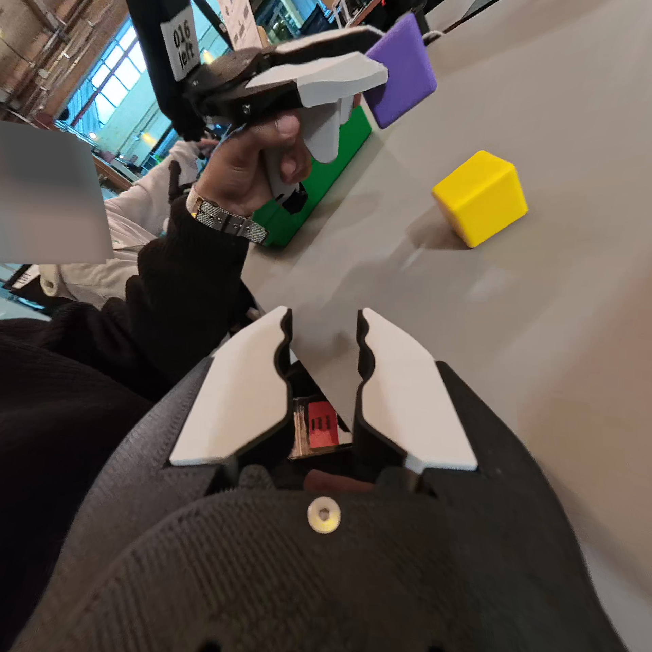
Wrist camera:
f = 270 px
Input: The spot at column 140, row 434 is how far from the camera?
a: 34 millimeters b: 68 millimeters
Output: b: 68 millimeters
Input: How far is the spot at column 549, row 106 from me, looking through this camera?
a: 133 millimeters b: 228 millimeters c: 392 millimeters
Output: b: 228 millimeters
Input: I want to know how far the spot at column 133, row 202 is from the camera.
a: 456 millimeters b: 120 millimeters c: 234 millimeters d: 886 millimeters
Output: d: 886 millimeters
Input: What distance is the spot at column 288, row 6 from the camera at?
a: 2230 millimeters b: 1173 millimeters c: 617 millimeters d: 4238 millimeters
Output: d: 4238 millimeters
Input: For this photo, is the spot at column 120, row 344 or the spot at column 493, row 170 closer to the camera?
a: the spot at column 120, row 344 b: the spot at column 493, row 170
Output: b: the spot at column 493, row 170
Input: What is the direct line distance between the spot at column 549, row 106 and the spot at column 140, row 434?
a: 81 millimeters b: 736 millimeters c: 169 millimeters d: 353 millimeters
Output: d: 353 millimeters
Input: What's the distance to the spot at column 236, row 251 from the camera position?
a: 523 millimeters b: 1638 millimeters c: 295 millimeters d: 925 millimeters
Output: c: 295 millimeters
